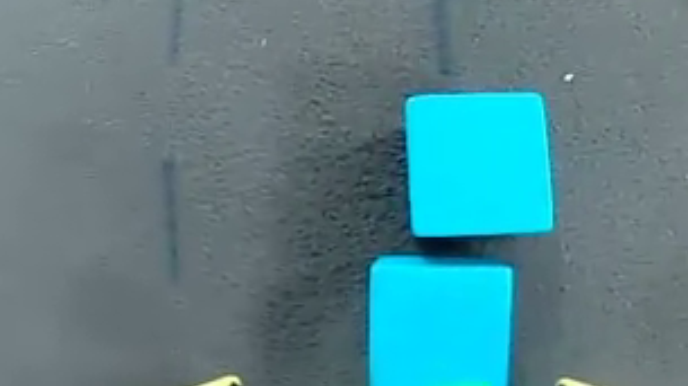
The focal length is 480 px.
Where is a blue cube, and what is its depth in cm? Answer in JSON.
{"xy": [481, 143], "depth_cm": 9.6}
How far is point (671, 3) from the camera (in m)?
0.125
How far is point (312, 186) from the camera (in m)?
0.127
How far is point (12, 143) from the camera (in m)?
0.133
